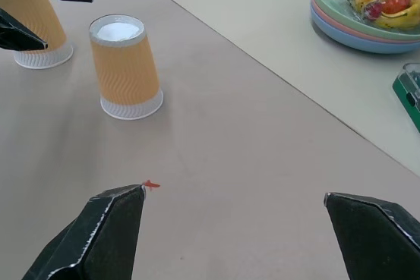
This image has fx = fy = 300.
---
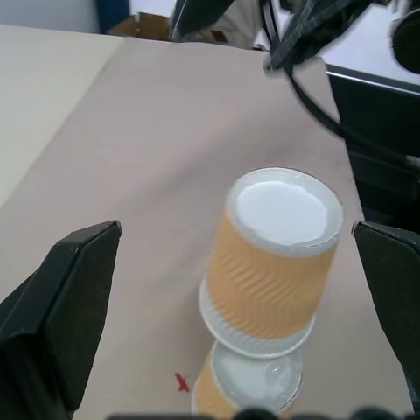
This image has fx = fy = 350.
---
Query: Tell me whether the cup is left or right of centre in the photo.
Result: right
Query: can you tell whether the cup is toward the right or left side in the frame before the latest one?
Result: left
